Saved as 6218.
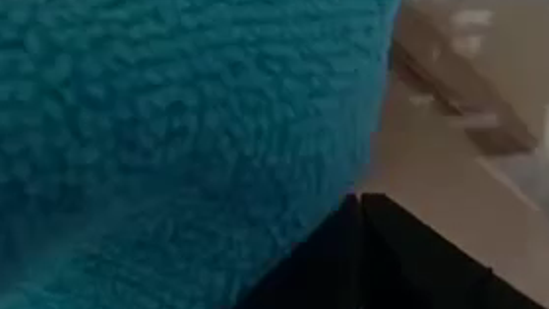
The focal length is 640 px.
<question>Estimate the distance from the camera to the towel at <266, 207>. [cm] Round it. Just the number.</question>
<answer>10</answer>
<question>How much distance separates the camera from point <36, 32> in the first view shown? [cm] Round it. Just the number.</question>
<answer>8</answer>
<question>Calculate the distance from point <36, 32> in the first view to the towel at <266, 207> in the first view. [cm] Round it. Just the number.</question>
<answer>4</answer>
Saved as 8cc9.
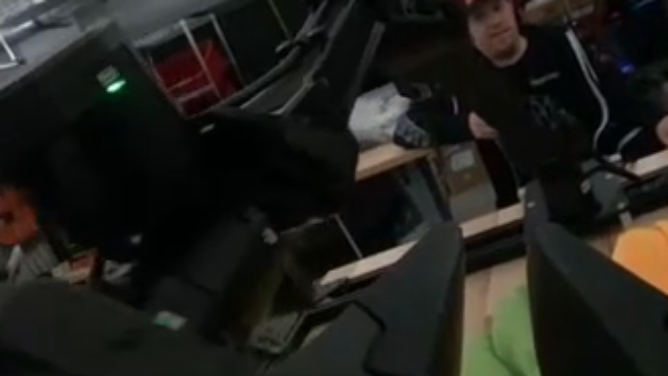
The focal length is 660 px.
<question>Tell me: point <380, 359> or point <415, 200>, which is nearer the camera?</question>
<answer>point <380, 359></answer>
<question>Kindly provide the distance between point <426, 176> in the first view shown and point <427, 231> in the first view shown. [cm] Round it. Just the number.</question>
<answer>2</answer>
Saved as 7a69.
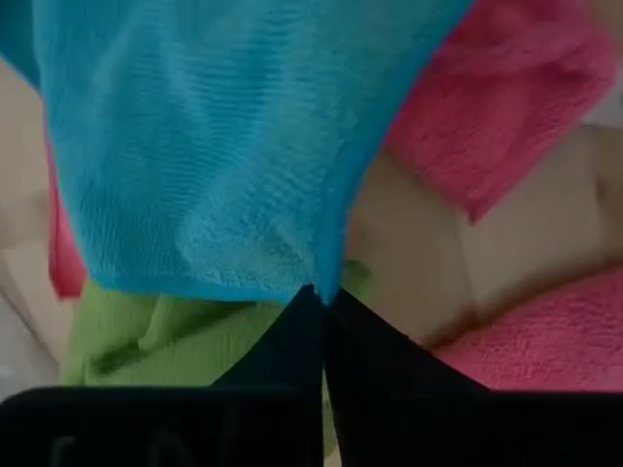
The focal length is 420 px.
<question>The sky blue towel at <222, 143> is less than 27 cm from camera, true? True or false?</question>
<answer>true</answer>
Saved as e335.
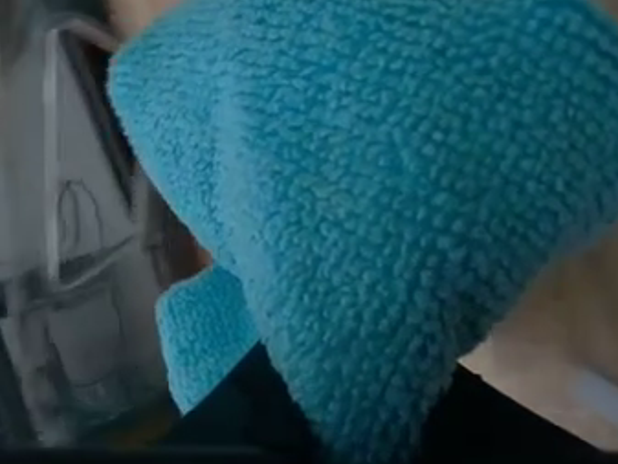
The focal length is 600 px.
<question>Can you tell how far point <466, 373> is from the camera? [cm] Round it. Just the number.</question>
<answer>8</answer>
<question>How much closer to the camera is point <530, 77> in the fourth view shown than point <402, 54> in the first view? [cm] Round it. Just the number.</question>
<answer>2</answer>
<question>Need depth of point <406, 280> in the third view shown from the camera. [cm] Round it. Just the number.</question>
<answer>18</answer>
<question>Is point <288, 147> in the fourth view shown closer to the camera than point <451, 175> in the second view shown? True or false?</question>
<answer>true</answer>
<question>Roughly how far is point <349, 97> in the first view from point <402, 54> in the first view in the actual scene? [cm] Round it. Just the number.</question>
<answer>1</answer>
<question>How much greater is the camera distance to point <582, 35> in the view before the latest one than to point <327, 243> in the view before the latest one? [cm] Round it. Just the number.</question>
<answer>3</answer>
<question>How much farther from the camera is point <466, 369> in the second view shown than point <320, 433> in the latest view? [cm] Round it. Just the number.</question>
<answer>44</answer>
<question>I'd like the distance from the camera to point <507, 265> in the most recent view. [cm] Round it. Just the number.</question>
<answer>7</answer>
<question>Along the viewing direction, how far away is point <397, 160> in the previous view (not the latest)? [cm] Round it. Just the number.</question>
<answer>17</answer>
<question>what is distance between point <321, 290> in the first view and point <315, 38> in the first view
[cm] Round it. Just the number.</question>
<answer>4</answer>
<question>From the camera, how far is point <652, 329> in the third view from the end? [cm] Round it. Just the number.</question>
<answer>6</answer>
